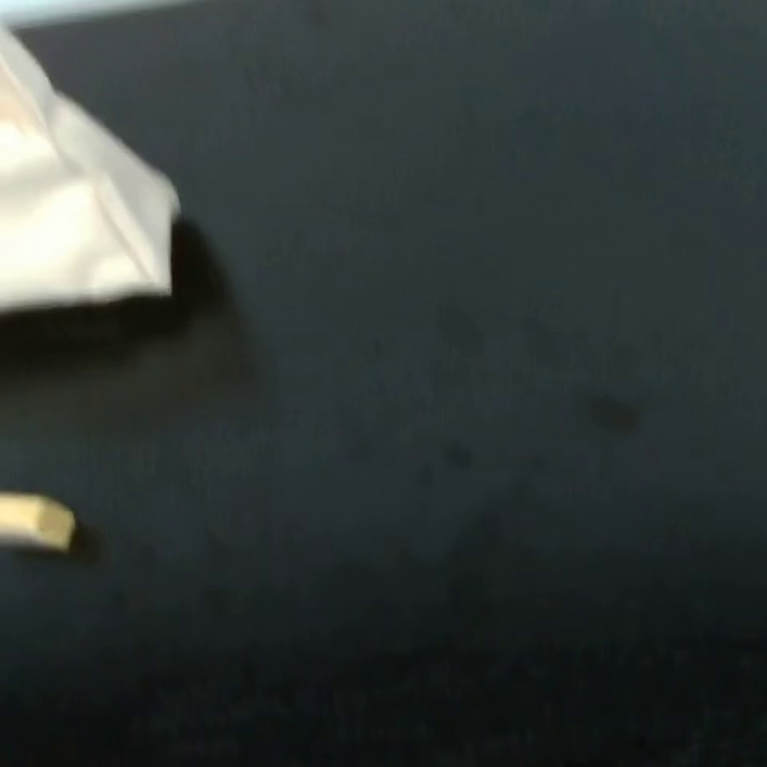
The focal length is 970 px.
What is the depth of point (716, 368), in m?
0.376
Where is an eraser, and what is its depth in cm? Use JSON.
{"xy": [35, 523], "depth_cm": 37.8}
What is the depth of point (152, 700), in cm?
35.3
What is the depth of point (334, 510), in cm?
37.4
